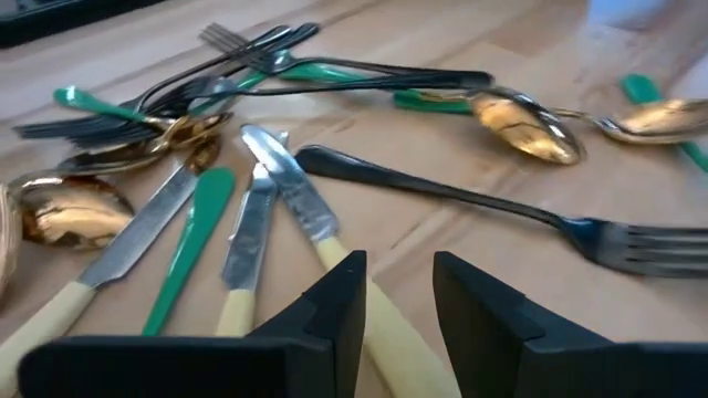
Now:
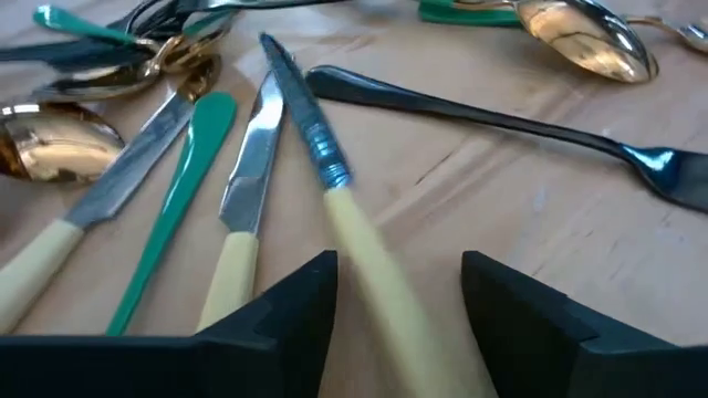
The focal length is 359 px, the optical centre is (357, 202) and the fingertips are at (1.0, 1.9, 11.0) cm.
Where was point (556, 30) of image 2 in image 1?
[504, 121]
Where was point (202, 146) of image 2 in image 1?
[205, 215]
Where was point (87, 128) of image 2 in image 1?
[101, 198]
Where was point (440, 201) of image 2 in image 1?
[412, 263]
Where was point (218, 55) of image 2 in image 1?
[219, 136]
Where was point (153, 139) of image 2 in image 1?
[161, 207]
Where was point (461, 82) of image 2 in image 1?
[428, 160]
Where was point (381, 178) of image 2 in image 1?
[362, 244]
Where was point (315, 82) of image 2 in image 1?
[304, 159]
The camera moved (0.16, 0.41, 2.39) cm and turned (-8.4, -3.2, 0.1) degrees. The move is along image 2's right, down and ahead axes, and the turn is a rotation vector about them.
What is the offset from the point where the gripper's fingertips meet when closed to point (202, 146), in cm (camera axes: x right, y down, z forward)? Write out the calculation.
In image 1: (205, 215)
Lens distortion: small
With the camera's turn undone = (205, 215) rotated by (8.4, 3.2, -0.1) degrees = (227, 163)
Parallax in x = 227 - 202 = 25 px
Pixels from centre = 227 - 357 = -130 px
Depth = (focal length * move right - pixels from centre * move ahead) / parallax = (359 * 0.16 - (-130) * 2.39) / 25 = (57.44 - (-310.7)) / 25 = 368.14 / 25 = 14.7 cm
Right of the camera = (x - centre x) * depth / focal length = (202 - 357) * 14.7 / 359 = -6.3 cm
Down from the camera = (y - centre y) * depth / focal length = (146 - 202) * 14.7 / 359 = -2.3 cm
Offset = (right, down, depth) - fingertips = (-6.3, -2.3, 14.7) - (1.0, 1.9, 11.0) = (-7.3, -4.2, 3.7) cm
Between the fingers? no
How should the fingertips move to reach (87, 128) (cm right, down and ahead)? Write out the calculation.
In image 1: (101, 198)
Lens distortion: small
With the camera's turn undone = (101, 198) rotated by (8.4, 3.2, -0.1) degrees = (127, 146)
Parallax in x = 127 - 87 = 40 px
Pixels from centre = 127 - 357 = -230 px
Depth = (focal length * move right - pixels from centre * move ahead) / parallax = (359 * 0.16 - (-230) * 2.39) / 40 = (57.44 - (-549.7)) / 40 = 607.14 / 40 = 15.2 cm
Right of the camera: about -11.6 cm
Down from the camera: about -3.2 cm
Offset = (right, down, depth) - fingertips = (-11.6, -3.2, 15.2) - (1.0, 1.9, 11.0) = (-12.6, -5.1, 4.2) cm
Between the fingers? no
